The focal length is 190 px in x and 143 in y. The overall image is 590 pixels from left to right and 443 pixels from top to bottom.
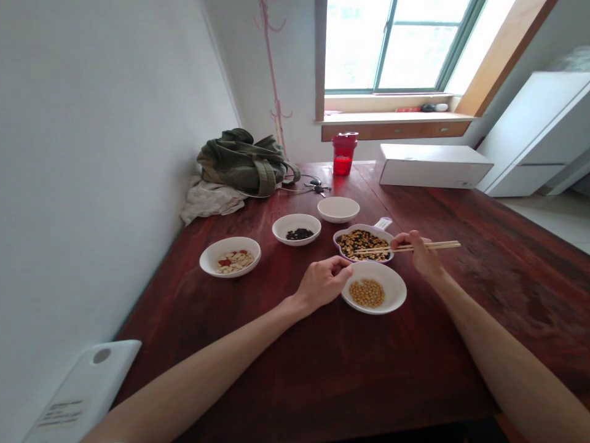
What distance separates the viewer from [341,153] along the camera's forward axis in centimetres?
72.9

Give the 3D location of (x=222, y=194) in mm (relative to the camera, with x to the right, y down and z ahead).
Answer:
(-217, -107, 616)

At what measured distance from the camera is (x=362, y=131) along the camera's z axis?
179.8 cm

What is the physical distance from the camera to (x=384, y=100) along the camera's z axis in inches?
72.44

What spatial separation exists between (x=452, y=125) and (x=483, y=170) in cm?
177.2

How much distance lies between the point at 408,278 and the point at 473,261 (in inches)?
6.94

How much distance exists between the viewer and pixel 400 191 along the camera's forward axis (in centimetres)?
67.6

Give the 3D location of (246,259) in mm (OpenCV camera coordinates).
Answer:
(-108, 113, 453)

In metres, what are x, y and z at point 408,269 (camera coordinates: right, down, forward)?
(0.256, 0.143, 0.420)

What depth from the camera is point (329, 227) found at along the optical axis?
0.56m

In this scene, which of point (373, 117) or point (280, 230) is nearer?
point (280, 230)

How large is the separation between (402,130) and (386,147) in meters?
1.50

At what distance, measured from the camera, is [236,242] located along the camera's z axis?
0.47 m

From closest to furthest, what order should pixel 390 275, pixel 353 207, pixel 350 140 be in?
pixel 390 275
pixel 353 207
pixel 350 140

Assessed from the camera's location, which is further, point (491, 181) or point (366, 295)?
point (491, 181)

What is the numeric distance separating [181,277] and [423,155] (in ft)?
2.81

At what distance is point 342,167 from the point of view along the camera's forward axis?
75.7cm

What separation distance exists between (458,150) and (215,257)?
922 mm

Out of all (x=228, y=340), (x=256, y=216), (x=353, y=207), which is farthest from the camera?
(x=256, y=216)

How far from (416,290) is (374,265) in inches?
4.67

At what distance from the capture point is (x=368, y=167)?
34.35 inches

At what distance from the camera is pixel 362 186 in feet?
2.36

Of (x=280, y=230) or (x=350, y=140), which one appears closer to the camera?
(x=280, y=230)
